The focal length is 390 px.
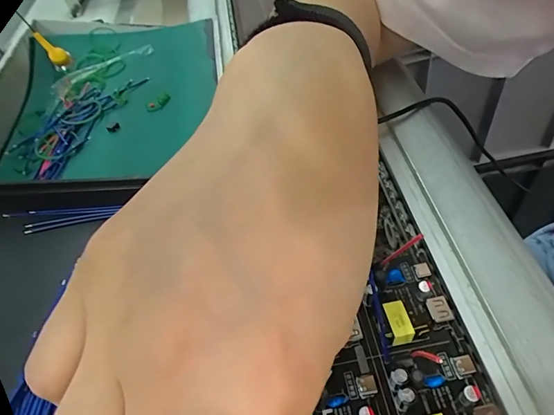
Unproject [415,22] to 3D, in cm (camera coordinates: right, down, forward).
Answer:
(9.4, -12.6, 26.3)

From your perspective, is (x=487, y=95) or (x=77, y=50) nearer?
(x=77, y=50)

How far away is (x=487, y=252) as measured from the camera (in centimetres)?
20.5

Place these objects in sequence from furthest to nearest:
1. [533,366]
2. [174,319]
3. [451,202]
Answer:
1. [451,202]
2. [533,366]
3. [174,319]

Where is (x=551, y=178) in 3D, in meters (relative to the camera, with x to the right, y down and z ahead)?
(0.539, -0.056, 0.760)

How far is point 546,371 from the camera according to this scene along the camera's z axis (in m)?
0.17

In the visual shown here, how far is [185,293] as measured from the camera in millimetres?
87

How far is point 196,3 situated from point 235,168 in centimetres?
52.6

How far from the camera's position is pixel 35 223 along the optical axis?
0.23 meters

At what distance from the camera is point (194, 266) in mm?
90

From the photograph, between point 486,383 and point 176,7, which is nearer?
point 486,383

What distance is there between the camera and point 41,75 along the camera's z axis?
0.38m

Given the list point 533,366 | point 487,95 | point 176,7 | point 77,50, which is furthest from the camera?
point 176,7

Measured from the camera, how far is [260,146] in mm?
105

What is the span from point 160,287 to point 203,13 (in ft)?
1.89

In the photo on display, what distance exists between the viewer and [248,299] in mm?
86

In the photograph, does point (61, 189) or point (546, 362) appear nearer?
point (546, 362)

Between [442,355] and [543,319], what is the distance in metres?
0.05

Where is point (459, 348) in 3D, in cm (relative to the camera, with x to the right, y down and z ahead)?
(9.0, 7.0, 19.1)

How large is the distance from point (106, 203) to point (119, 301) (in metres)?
0.17

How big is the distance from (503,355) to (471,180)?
10.3 cm

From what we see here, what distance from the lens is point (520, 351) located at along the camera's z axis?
172 millimetres

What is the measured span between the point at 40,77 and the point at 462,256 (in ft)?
1.32
